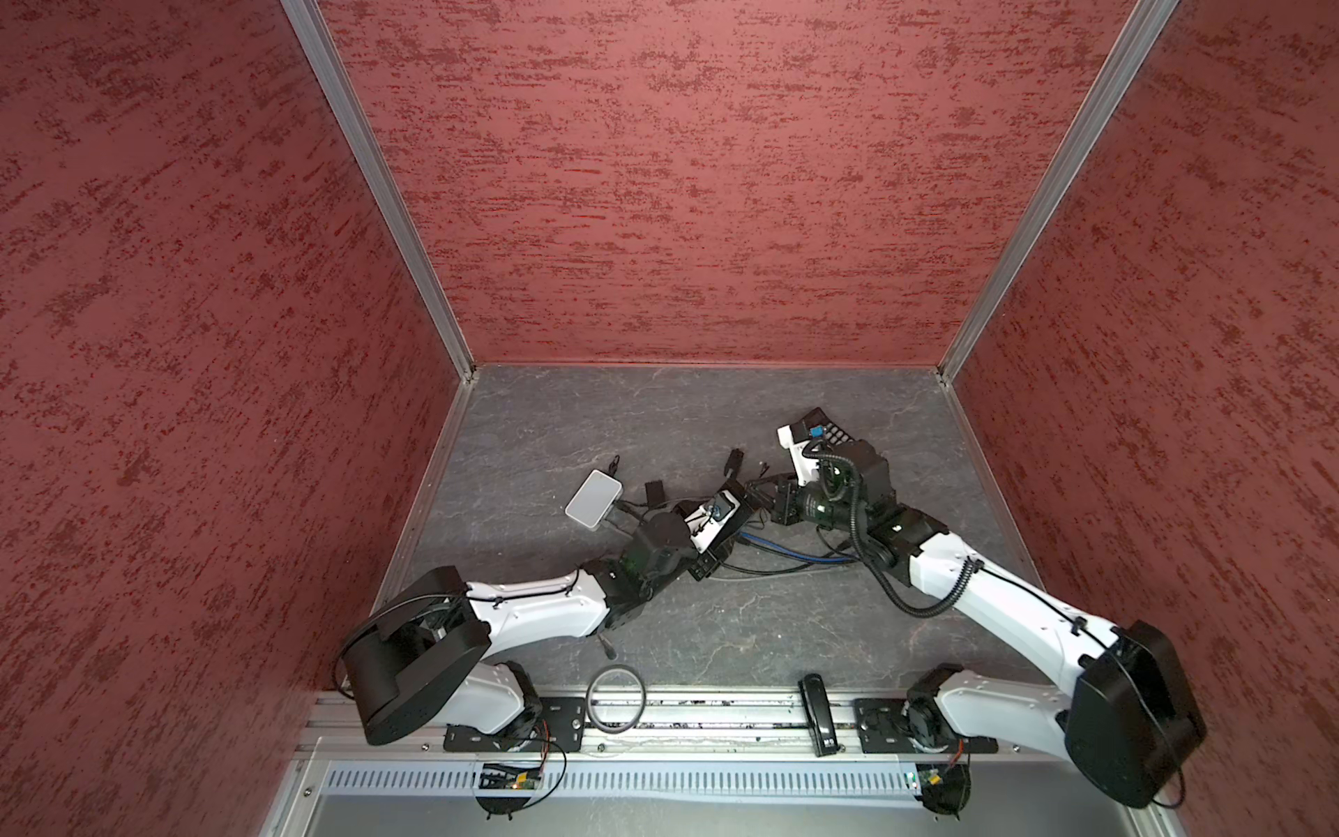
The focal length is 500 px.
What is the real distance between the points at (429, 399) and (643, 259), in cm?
56.0
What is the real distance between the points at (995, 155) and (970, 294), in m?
0.313
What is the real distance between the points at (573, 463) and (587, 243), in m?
0.451
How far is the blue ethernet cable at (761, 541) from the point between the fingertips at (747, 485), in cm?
20.0
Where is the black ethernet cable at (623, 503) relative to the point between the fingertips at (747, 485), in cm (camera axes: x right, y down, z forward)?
-22.0, 6.2, 18.2
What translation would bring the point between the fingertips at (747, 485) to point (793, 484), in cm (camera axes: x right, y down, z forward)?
5.3, -1.4, -9.2
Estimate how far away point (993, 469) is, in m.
1.111
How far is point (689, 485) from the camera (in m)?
1.028
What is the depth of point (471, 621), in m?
0.447
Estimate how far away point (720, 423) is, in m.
1.139
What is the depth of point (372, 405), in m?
0.909
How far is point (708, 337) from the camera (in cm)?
119.9
